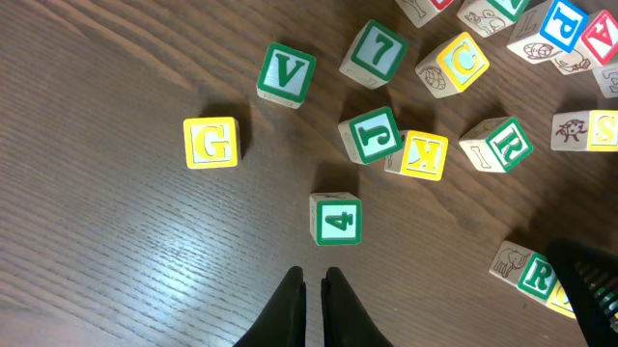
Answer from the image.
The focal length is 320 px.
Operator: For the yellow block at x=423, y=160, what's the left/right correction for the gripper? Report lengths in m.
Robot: 0.076 metres right to line up with the yellow block at x=423, y=160.
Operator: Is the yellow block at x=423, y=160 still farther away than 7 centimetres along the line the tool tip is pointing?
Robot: yes
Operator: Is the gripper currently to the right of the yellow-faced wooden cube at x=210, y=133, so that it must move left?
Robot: yes
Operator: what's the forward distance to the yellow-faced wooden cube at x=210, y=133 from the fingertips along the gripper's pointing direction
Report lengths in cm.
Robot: 10.9 centimetres or so.
